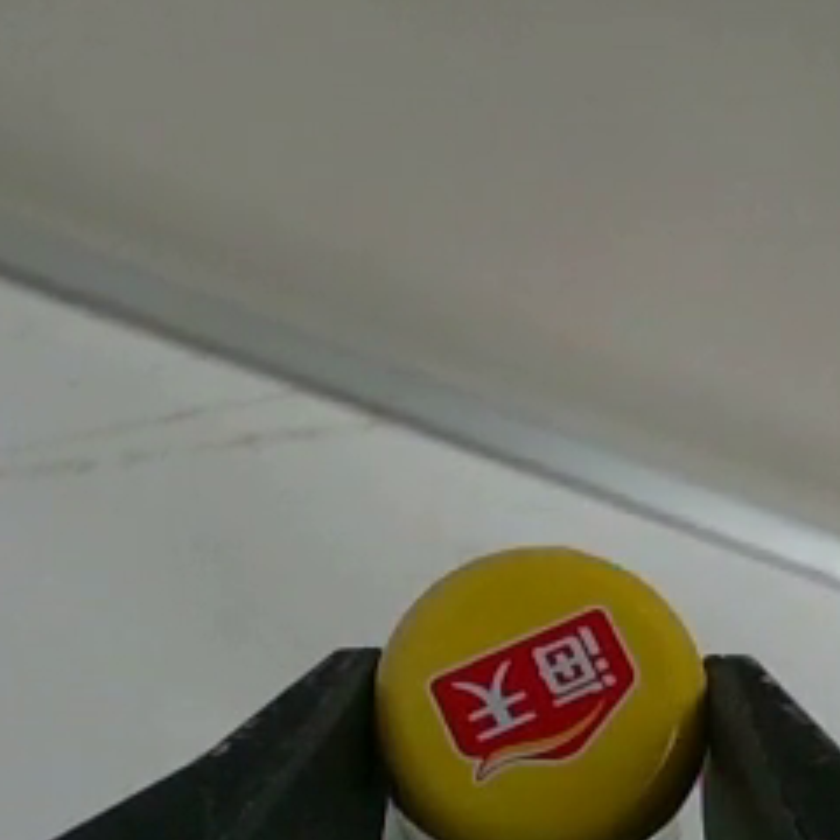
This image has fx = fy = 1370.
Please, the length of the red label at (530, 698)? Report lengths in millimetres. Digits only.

18

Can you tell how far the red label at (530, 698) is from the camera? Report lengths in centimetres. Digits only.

12.9

